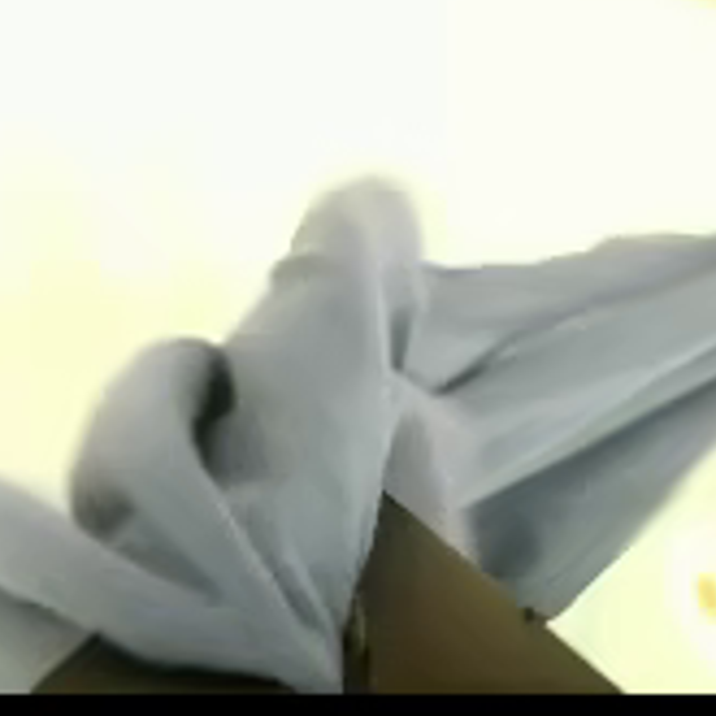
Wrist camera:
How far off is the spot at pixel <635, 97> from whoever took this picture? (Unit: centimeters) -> About 94.2 centimeters.
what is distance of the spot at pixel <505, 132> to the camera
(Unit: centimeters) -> About 79.1 centimeters.
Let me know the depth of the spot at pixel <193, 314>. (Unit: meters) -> About 0.561 meters.
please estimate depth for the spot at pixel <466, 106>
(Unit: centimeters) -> About 77.2 centimeters.
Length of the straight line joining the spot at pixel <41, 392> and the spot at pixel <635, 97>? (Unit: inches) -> About 25.7 inches.
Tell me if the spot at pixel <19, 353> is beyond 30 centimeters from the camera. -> Yes.
